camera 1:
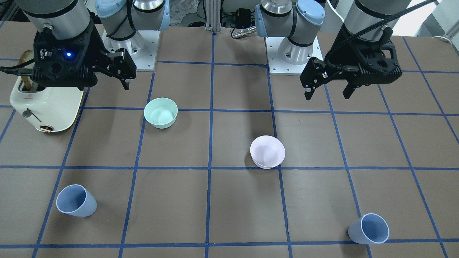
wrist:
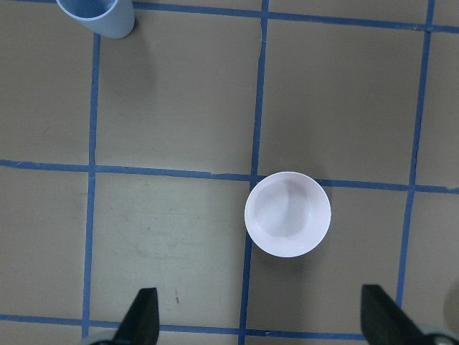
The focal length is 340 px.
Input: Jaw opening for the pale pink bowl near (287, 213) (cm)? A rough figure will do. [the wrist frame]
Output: That'd be about 12 centimetres.
